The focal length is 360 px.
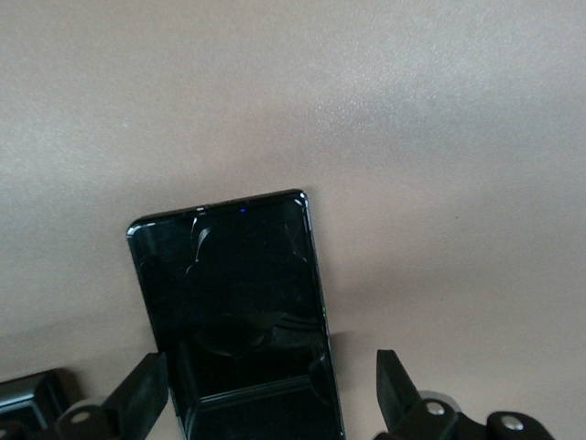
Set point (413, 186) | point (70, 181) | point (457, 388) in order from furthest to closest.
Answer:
point (457, 388) → point (413, 186) → point (70, 181)

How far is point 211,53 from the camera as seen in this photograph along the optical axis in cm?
13.4

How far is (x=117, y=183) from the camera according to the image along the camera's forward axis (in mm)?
139

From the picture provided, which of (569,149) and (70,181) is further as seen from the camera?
(569,149)

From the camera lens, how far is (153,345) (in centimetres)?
15.5

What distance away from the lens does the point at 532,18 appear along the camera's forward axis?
14.8 cm

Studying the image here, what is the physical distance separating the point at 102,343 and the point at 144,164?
7.9 cm

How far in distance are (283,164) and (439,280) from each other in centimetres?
9.2

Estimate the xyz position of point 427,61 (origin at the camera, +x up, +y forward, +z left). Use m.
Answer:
(0.067, 0.146, -0.054)

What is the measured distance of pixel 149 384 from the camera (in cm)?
13.3

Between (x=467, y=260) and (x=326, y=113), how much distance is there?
3.80 inches

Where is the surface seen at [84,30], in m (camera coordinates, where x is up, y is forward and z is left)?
(0.069, 0.126, 0.076)

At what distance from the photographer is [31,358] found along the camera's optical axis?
0.488 ft

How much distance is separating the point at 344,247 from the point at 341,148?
0.142ft

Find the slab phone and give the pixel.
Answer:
[240,307]

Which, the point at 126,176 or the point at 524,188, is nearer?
the point at 126,176

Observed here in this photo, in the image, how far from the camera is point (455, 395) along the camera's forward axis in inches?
7.25

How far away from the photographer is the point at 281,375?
0.155 m
